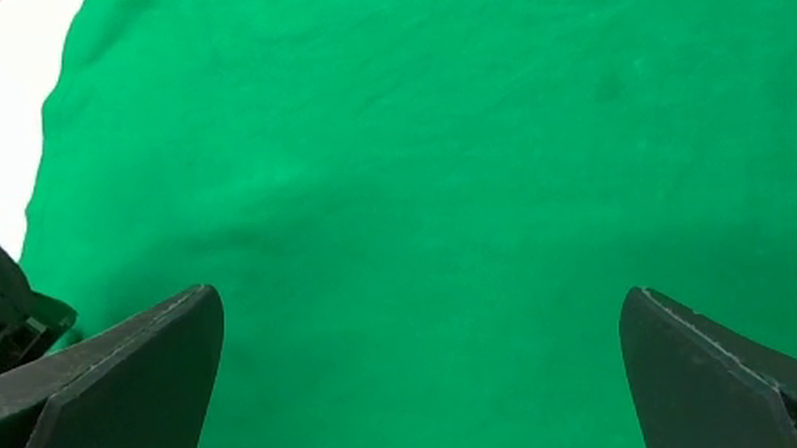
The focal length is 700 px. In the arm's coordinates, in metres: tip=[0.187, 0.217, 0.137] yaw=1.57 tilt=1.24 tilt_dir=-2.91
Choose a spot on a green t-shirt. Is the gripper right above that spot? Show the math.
Green t-shirt: at (438, 66)
Going straight down, the gripper lands at: (614, 349)
Error right in the image ≈ -0.077 m
Error up in the image ≈ 0.141 m
Image right, in the arm's axes = (cos(yaw), sin(yaw)) = (cos(1.57), sin(1.57)) = (0.001, 1.000)
Image up, in the arm's axes = (-sin(yaw), cos(yaw)) = (-1.000, 0.001)
Move = error right * image right + error up * image up = -0.077 * (0.001, 1.000) + 0.141 * (-1.000, 0.001) = (-0.141, -0.077) m
Target = tip + move = (0.187, 0.217) + (-0.141, -0.077) = (0.046, 0.140) m
Length of the move = sqrt((-0.141)^2 + (-0.077)^2) = 0.161 m
Lined up (within 0.02 m)? 0.161 >= 0.02, so no
